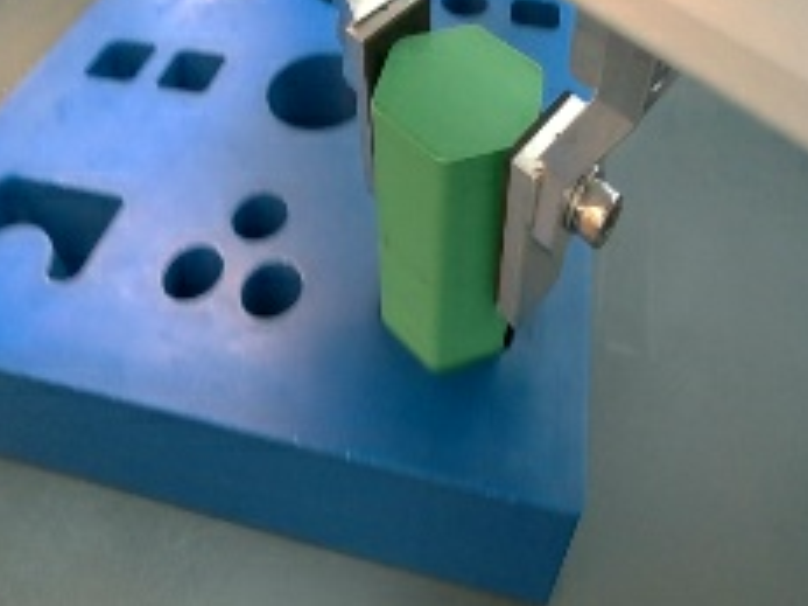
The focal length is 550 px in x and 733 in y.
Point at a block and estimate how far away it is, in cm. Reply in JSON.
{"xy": [452, 106], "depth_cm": 11.9}
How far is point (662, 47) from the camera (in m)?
0.073
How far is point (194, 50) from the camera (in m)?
0.235
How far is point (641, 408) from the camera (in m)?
0.212
